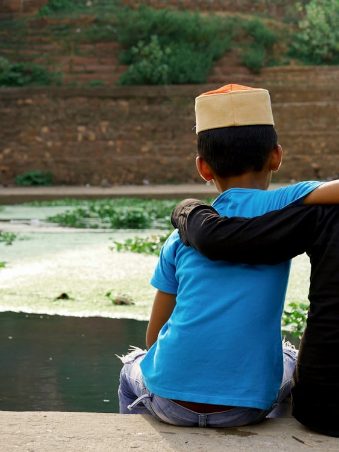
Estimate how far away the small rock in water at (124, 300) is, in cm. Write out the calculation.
Edge pixels: (112, 301), (133, 302)
Physical size ~ 14.0 cm
Size in the image = sqrt((133 - 112)**2 + (302 - 301)**2) = 21 px
Focal length ~ 790 px
Depth = focal length * physical size / size in the image = 790 * 14.0 / 21 = 526.7 cm
